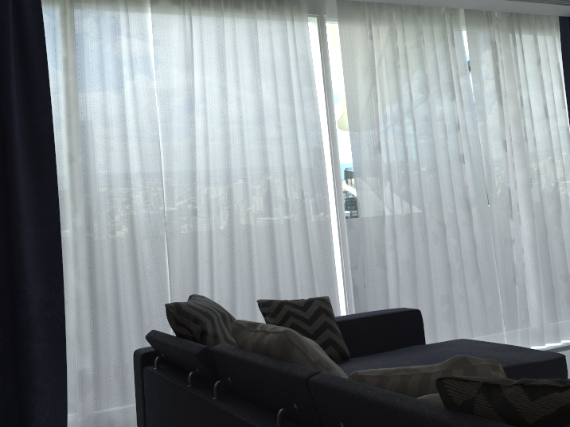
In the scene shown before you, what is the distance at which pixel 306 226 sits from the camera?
4.53 m

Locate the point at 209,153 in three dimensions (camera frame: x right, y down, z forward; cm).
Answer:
(-47, -38, 435)

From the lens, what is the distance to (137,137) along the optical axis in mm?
4140

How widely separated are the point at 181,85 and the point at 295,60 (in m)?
0.80

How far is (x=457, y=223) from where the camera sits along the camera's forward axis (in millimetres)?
5008

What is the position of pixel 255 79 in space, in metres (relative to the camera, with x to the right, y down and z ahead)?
(-0.19, -0.86, 4.46)

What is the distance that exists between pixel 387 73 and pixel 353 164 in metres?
0.75

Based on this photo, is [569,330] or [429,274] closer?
[429,274]

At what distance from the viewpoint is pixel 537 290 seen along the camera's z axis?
527 centimetres

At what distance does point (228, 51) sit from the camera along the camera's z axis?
4466 millimetres

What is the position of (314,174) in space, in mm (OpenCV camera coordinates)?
(198, -259, 4645)

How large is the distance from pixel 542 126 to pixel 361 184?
1742 millimetres

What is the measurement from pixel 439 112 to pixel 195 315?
8.85ft

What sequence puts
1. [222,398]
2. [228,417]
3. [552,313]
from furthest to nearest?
1. [552,313]
2. [222,398]
3. [228,417]

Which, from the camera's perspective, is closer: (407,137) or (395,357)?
(395,357)

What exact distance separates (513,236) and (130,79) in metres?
2.95

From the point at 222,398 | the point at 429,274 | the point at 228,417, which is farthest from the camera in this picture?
the point at 429,274

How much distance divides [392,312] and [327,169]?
1173mm

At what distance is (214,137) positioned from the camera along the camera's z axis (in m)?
4.40

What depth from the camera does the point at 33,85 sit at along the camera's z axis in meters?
3.87

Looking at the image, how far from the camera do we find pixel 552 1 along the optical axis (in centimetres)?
515

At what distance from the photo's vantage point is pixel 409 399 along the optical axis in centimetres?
157
